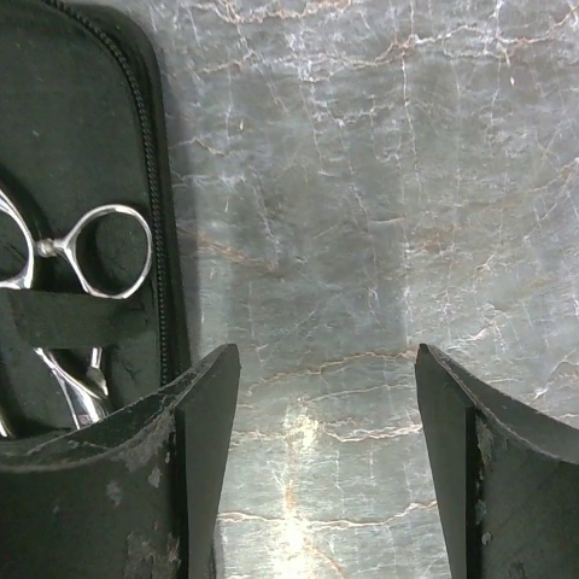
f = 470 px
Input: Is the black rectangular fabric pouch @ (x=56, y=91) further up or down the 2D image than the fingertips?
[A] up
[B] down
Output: A
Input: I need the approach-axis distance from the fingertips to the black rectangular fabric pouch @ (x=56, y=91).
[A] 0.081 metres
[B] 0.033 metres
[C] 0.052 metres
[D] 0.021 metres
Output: C
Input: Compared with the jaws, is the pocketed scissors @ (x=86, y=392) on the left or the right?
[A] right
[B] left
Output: B
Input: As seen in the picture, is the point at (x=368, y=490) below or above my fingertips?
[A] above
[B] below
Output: B
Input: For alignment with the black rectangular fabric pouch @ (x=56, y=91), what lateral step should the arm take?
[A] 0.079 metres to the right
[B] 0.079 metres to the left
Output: B
